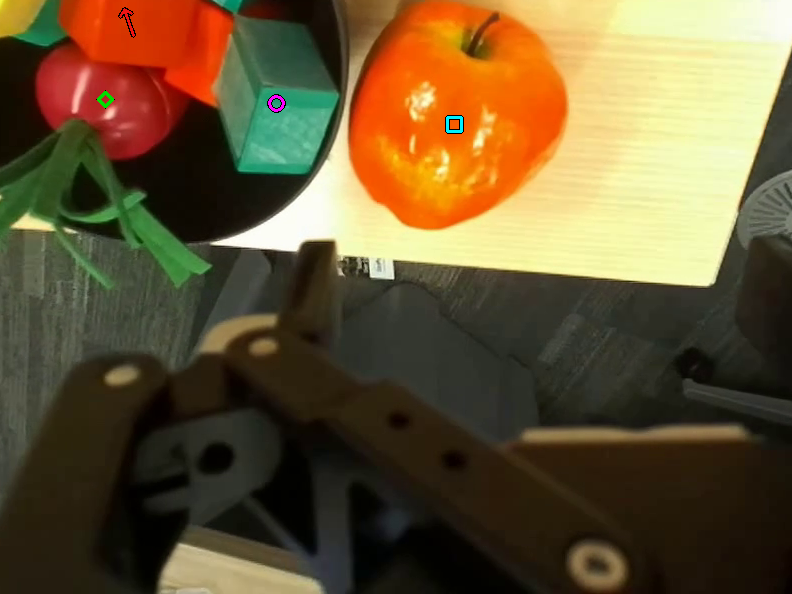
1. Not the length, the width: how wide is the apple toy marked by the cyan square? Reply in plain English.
roughly 8.3 cm
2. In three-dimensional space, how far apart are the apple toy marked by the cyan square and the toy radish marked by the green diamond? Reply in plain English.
That's roughly 14.0 cm.
